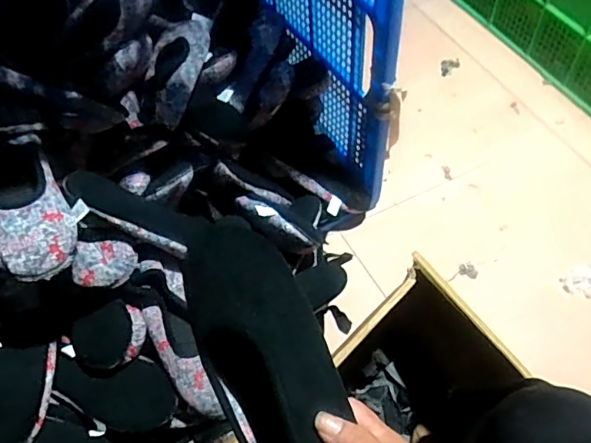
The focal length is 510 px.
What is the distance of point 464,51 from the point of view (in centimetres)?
150.7

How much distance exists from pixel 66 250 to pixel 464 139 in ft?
3.128

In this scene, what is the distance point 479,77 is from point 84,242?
3.747 feet

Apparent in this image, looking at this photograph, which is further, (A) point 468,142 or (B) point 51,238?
(A) point 468,142

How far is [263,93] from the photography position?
39.05 inches

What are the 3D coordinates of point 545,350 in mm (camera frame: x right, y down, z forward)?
(464, 239, 886)

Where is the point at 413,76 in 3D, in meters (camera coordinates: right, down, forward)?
(0.318, -0.379, 1.380)

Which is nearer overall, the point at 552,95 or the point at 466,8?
the point at 552,95

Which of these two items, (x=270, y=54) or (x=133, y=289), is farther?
(x=270, y=54)

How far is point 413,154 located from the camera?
1.208 m

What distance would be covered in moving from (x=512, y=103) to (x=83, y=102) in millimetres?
1074

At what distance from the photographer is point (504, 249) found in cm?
101.1

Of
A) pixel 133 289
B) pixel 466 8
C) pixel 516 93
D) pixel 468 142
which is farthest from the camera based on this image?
pixel 466 8

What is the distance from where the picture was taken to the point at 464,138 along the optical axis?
4.104 feet

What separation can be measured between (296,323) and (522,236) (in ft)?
2.739

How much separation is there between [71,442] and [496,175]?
991 mm

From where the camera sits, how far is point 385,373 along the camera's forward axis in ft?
2.491

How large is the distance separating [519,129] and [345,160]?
0.507 metres

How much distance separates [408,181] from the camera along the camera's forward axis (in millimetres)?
1148

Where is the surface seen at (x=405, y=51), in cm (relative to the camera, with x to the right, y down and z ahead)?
(31.2, -46.6, 145.7)

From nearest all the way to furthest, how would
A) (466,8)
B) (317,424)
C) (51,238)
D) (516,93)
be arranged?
(317,424) < (51,238) < (516,93) < (466,8)

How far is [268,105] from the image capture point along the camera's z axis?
98.5cm

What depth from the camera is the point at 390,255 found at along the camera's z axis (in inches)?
41.36
